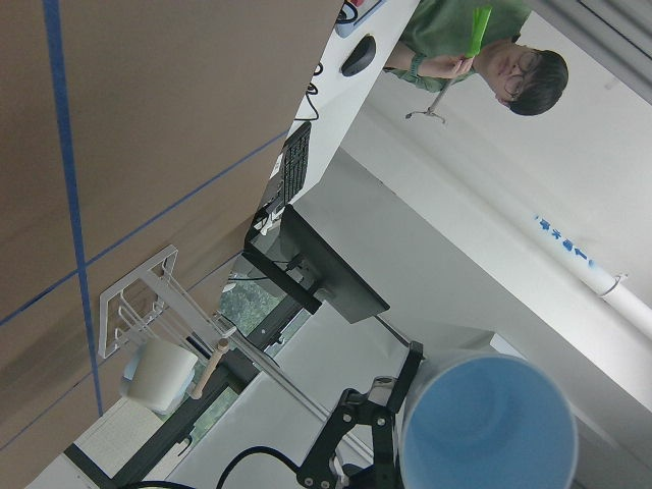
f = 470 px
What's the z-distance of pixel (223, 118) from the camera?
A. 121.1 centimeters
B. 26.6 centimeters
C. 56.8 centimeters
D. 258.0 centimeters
C
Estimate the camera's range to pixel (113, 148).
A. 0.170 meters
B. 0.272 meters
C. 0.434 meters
C
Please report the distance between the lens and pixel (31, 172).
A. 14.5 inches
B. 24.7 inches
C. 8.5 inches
A
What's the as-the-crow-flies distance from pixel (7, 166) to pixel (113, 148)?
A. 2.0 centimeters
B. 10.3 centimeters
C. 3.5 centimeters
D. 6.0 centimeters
B
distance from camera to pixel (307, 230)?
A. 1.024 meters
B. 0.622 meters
A
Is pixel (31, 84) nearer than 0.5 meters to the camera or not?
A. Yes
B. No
A
